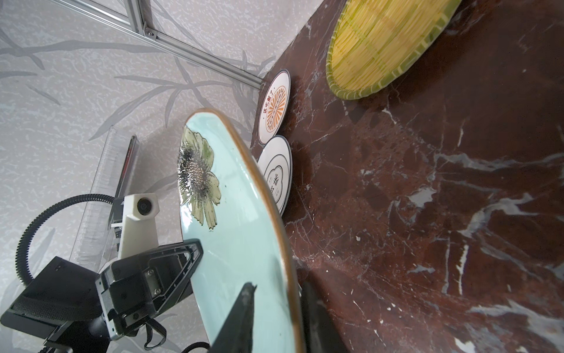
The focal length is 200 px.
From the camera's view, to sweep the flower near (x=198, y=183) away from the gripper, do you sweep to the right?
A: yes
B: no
B
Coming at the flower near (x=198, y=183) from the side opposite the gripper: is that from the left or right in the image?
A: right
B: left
B
